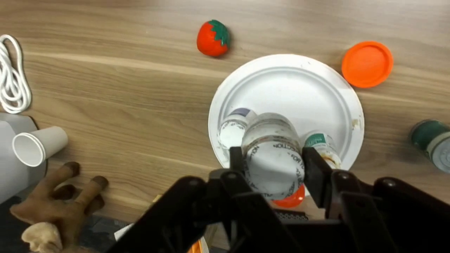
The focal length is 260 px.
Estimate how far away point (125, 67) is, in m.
0.42
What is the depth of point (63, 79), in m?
0.46
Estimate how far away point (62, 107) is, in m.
0.48
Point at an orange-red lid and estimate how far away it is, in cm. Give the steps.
Position in the image: (367, 62)
Endpoints: (367, 41), (367, 87)
Span in pixels = 87 - 41 = 46 px
Actual span: about 5.0 cm
Depth = focal length * actual span / span in pixels = 260 * 5.0 / 46 = 28.3 cm
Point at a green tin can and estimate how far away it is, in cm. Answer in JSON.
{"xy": [430, 132], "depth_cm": 31.4}
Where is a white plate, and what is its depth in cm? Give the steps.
Position in the image: (285, 84)
Endpoints: (209, 110), (362, 113)
Span in pixels = sqrt((362 - 209)^2 + (113 - 110)^2) = 153 px
Actual span: about 21.0 cm
Depth = focal length * actual span / span in pixels = 260 * 21.0 / 153 = 35.7 cm
